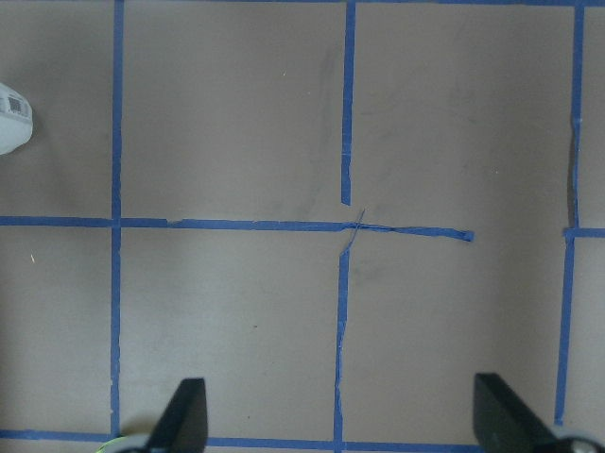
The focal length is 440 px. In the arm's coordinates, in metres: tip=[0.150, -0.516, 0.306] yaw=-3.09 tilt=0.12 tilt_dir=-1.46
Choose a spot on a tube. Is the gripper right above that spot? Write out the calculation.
Tube: at (10, 118)
Spot straight below the gripper: (321, 287)
Offset right in the picture ≈ -0.290 m
Offset up in the picture ≈ 0.173 m
Picture right, in the arm's axes = (cos(yaw), sin(yaw)) = (cos(-3.09), sin(-3.09)) = (-0.999, -0.052)
Picture up, in the arm's axes = (-sin(yaw), cos(yaw)) = (0.052, -0.999)
Move = offset right × picture right + offset up × picture up = -0.290 × (-0.999, -0.052) + 0.173 × (0.052, -0.999) = (0.299, -0.158) m
New position = tip + move = (0.150, -0.516) + (0.299, -0.158) = (0.449, -0.674) m
Distance to move = √(0.299² + (-0.158)²) = 0.338 m
Lined up (within 0.02 m)? 0.338 ≥ 0.02, so no
